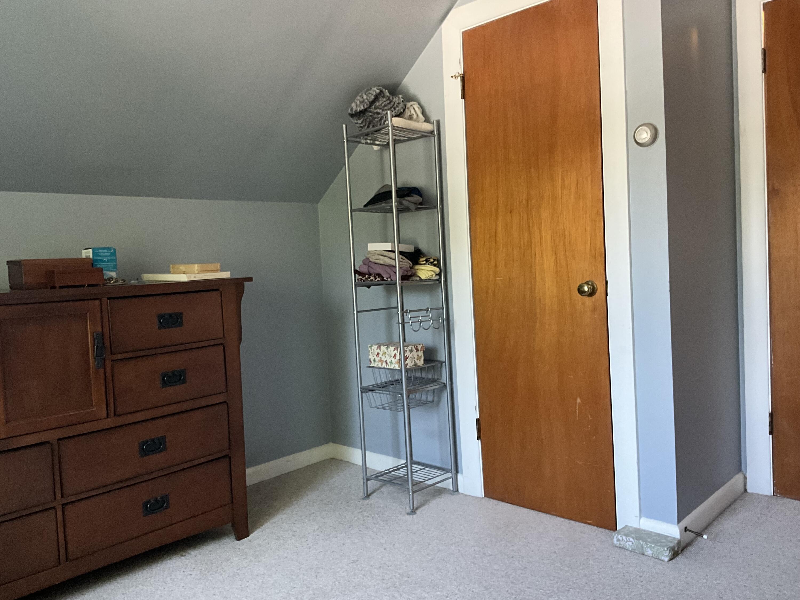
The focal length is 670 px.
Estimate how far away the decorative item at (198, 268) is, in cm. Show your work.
Endpoints: (170, 269), (220, 268)
Actual size ≈ 20.7 cm
Size in pixels = sqrt((220 - 170)^2 + (269 - 268)^2) = 50 px
Depth = focal length * actual size / size in pixels = 670 * 20.7 / 50 = 277.4 cm
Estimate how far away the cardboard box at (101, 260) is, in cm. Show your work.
Endpoints: (82, 256), (116, 256)
Actual size ≈ 13.1 cm
Size in pixels = 116 - 82 = 34 px
Depth = focal length * actual size / size in pixels = 670 * 13.1 / 34 = 258.1 cm
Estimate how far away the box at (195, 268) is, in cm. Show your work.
Endpoints: (170, 269), (220, 268)
Actual size ≈ 20.7 cm
Size in pixels = sqrt((220 - 170)^2 + (269 - 268)^2) = 50 px
Depth = focal length * actual size / size in pixels = 670 * 20.7 / 50 = 277.4 cm
